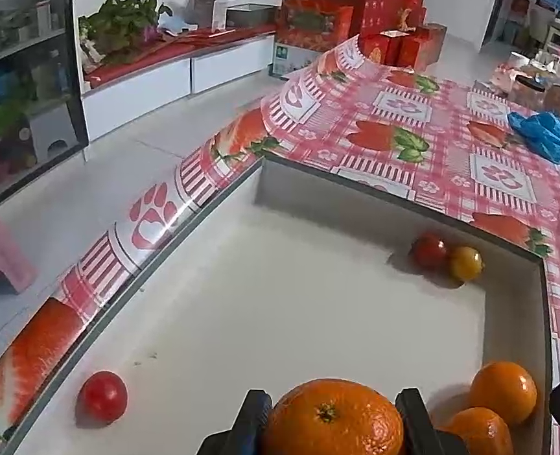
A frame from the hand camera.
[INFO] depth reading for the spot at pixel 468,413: 14.6 centimeters
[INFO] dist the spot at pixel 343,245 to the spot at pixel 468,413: 14.6 centimeters
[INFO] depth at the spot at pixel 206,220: 23.8 centimeters
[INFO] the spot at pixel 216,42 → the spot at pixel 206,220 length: 172.8 centimeters
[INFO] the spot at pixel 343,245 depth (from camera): 26.9 centimeters
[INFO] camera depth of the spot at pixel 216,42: 171.2 centimeters
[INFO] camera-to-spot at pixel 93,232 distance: 110.7 centimeters
